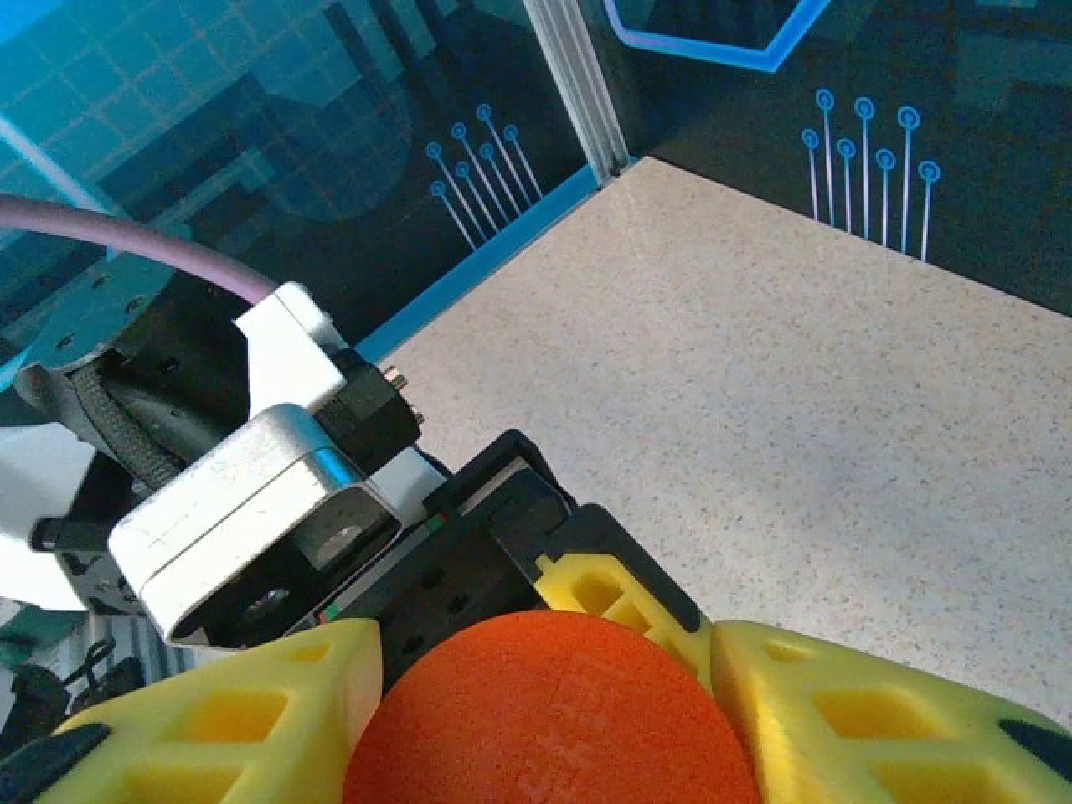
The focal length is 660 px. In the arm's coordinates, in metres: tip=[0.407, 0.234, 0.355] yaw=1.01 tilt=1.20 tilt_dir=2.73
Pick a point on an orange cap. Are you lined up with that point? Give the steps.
Orange cap: pixel (545, 707)
Going straight down, the gripper lands at: (548, 652)
Error right in the image ≈ 0.005 m
Error up in the image ≈ -0.012 m
Image right, in the arm's axes = (cos(yaw), sin(yaw)) = (cos(1.01), sin(1.01)) = (0.532, 0.847)
Image up, in the arm's axes = (-sin(yaw), cos(yaw)) = (-0.847, 0.532)
Move = error right × image right + error up × image up = 0.005 × (0.532, 0.847) + (-0.012) × (-0.847, 0.532) = (0.013, -0.002) m
Target = tip + move = (0.407, 0.234) + (0.013, -0.002) = (0.420, 0.232) m
Distance to move = √(0.013² + (-0.002)²) = 0.013 m
Lined up (within 0.02 m)? 0.013 < 0.02, so yes
